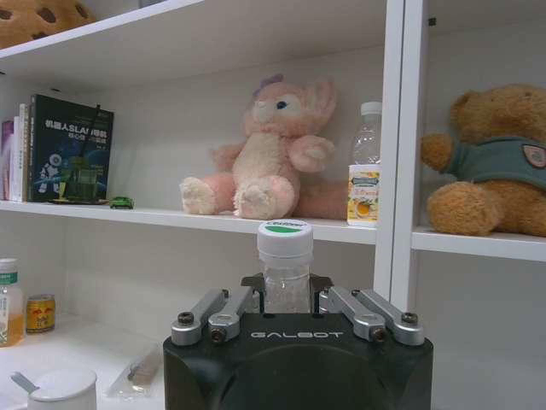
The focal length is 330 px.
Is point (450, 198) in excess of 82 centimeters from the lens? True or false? false
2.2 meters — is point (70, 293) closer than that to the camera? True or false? true
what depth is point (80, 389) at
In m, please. 0.469
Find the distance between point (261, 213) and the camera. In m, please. 0.479
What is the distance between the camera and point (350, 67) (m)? 0.636
